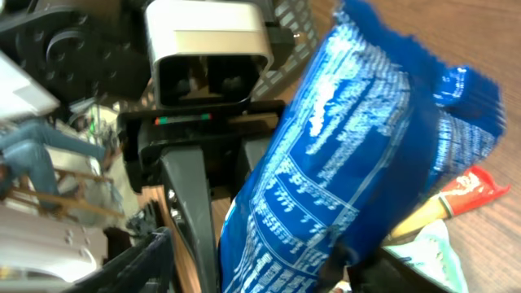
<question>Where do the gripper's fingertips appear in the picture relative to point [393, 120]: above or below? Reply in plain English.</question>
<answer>In the picture, the gripper's fingertips are below point [393, 120].</answer>
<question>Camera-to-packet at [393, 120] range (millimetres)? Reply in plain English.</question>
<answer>The packet at [393, 120] lies at roughly 56 millimetres from the camera.</answer>
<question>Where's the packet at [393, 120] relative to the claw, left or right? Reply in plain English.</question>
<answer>To center on the packet at [393, 120], the arm must translate right.</answer>
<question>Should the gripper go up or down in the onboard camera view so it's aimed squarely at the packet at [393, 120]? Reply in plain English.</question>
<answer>In the gripper's camera frame, the direction toward the packet at [393, 120] is up.</answer>
